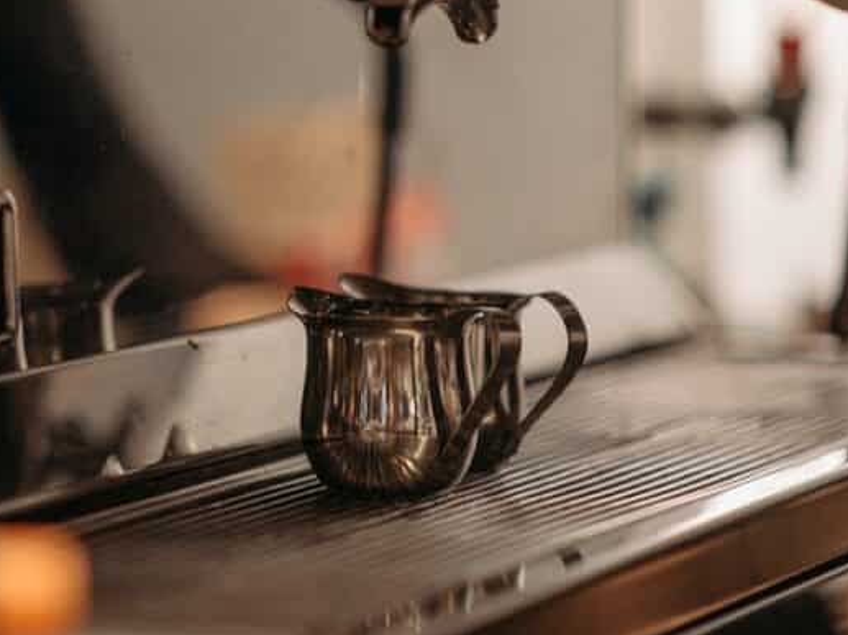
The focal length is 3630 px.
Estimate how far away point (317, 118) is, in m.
1.584
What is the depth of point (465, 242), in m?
1.665
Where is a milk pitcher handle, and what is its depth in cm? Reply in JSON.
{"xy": [487, 389], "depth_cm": 121.9}
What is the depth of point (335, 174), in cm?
157.3
